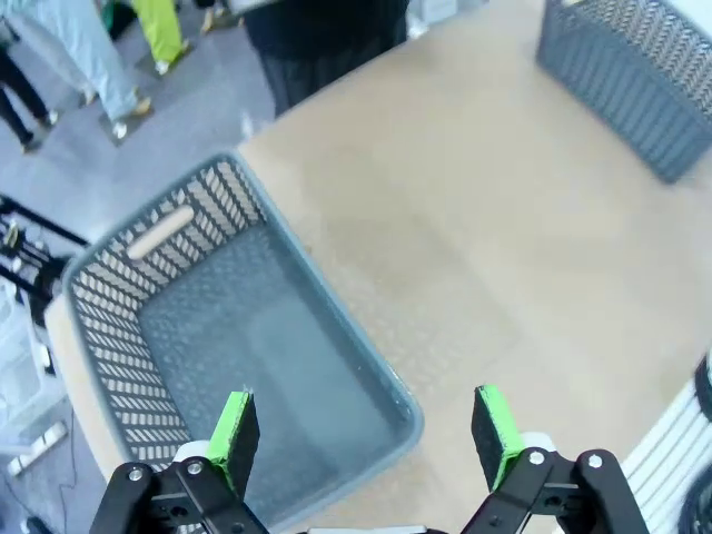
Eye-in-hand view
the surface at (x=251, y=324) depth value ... 41.9 cm
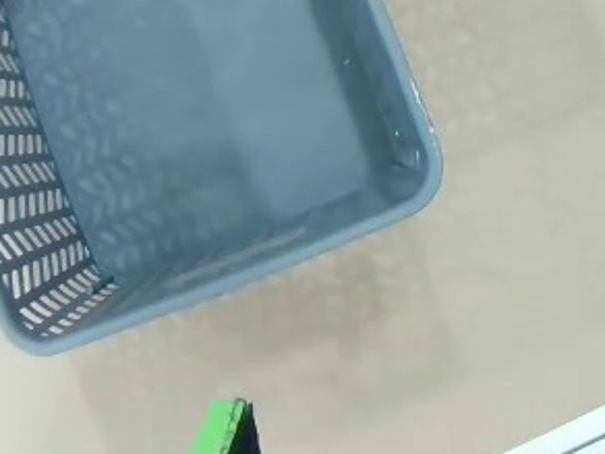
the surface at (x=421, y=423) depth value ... 46.2 cm
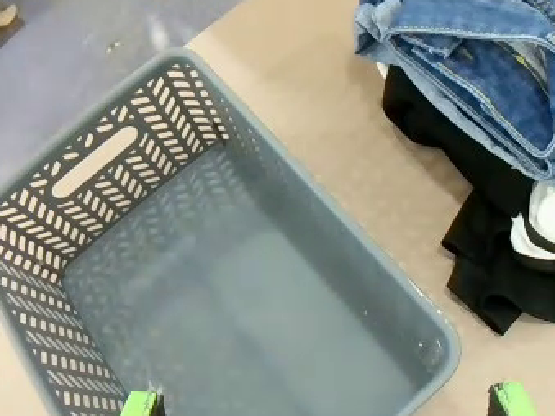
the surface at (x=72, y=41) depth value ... 187.2 cm
